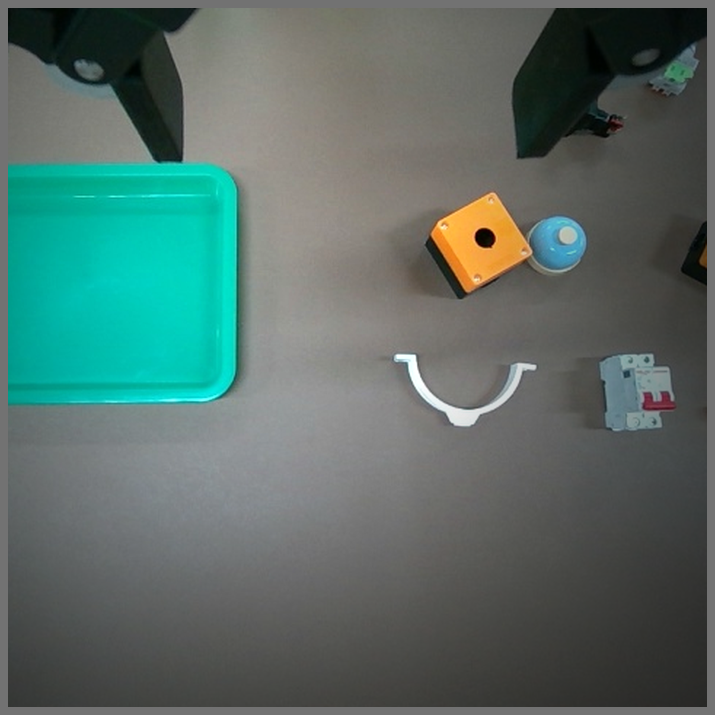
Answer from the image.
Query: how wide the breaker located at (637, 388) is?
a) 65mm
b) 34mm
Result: a
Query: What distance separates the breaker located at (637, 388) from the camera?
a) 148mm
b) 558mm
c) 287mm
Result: b
